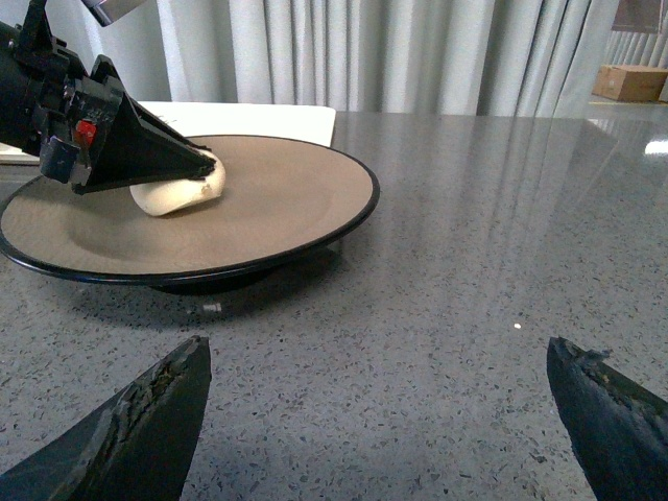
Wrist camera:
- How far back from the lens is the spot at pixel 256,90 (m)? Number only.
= 0.651
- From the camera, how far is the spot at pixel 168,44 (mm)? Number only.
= 624
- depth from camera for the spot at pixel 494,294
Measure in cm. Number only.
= 24.4
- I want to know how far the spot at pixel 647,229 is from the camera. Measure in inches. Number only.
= 12.8
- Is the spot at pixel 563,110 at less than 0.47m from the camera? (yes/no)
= no
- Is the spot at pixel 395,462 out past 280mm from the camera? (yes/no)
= no
